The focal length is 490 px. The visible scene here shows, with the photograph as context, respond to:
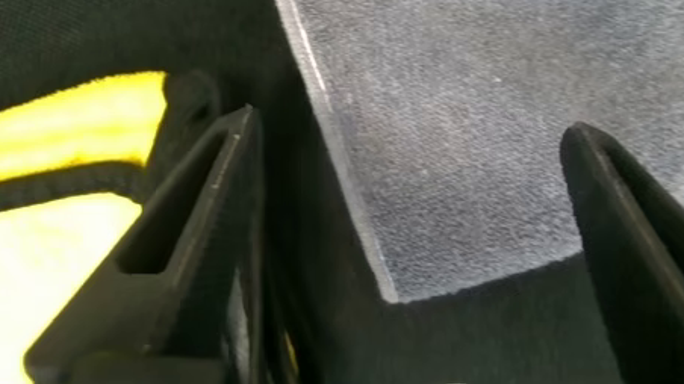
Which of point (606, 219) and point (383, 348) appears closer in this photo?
point (606, 219)

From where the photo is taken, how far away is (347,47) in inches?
6.44

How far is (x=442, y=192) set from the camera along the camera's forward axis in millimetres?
171

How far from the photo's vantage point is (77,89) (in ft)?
0.531

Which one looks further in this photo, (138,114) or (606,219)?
(138,114)

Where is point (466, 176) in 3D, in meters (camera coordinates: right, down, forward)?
(0.044, -0.006, 0.169)

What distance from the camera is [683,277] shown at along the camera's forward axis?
0.083 metres

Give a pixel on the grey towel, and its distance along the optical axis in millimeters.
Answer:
(525, 61), 163 millimeters

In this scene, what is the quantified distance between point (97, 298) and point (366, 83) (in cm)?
11.1

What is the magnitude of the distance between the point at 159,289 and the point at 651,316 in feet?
0.285

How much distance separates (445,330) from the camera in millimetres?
194

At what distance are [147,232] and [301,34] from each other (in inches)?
3.79

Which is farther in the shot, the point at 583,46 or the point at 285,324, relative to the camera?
the point at 285,324

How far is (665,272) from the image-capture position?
8.4 centimetres

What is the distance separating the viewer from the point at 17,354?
0.170 metres

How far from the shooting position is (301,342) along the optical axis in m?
0.197

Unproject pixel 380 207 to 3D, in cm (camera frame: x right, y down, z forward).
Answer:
(1.4, 0.6, 17.4)
